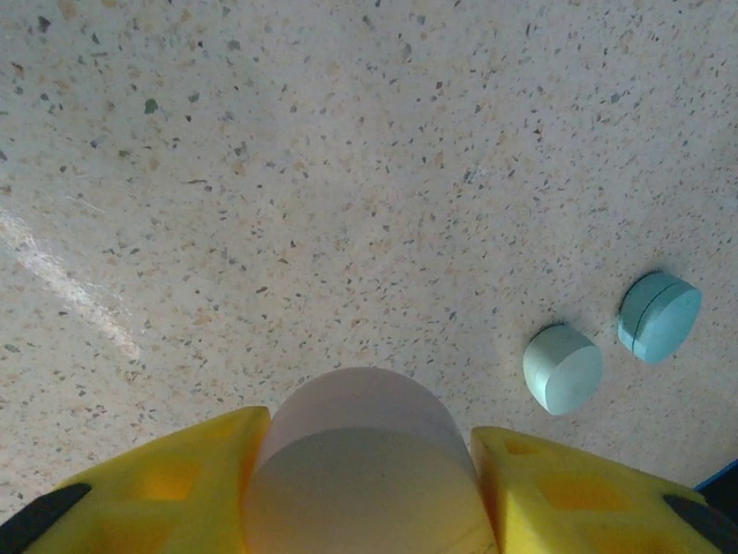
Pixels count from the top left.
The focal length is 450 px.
- Please tell me the depth of the speckled table @ 290,173 as seen from the camera. In inches, please. Roughly is fine. Format: JSON
- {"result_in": 6}
- From the camera, how far is the spot at pixel 378,107, in inches? Roughly is fine. Format: JSON
- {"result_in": 6}
- Does the gap between the lens and the case @ 359,463 exceed 5.7 inches? Format: JSON
- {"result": false}
- Let me know the depth of the spot at pixel 264,293. In inches, please. Roughly is fine. Format: JSON
- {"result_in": 7}
